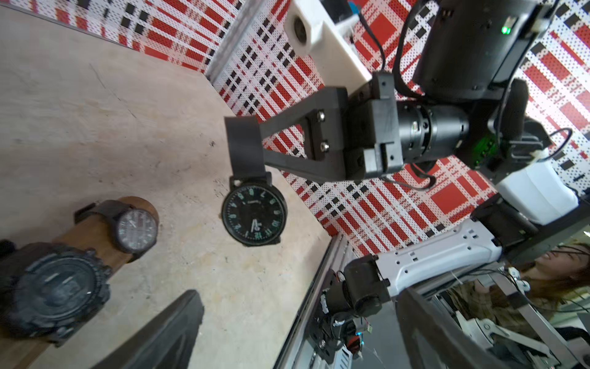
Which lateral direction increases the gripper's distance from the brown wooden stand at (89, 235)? right
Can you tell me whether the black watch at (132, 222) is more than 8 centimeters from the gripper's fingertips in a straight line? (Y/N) Y
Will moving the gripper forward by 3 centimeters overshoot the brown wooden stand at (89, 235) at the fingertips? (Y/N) N
